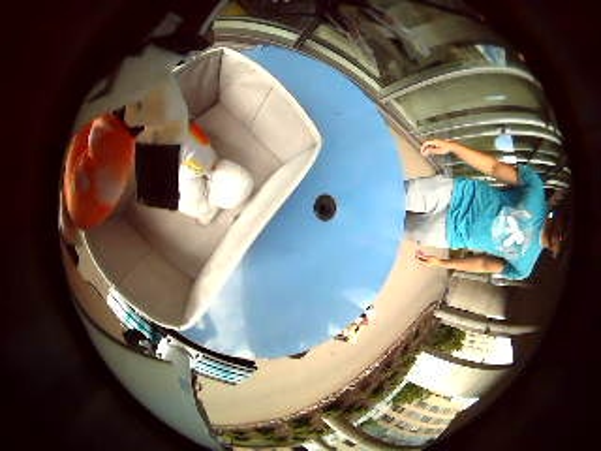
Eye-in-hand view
Query: How far from the camera would you say the round blue table at (329, 264) is? Reply in plain English.
Result: Depth: 40.6 centimeters.
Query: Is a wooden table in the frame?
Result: no
Query: Give me the range from the camera to the spot at (316, 303). Reply in plain English.
Result: Depth: 38.7 centimeters.
